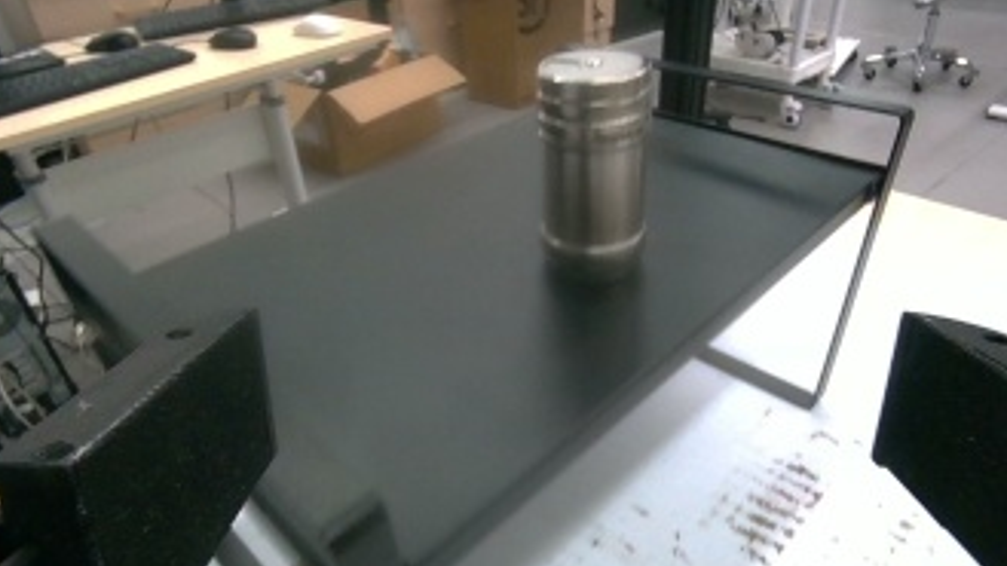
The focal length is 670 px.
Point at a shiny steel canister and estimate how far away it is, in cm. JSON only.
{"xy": [592, 81], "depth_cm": 21.6}
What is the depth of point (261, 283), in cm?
27.2
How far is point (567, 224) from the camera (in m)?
0.249
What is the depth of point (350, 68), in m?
2.270
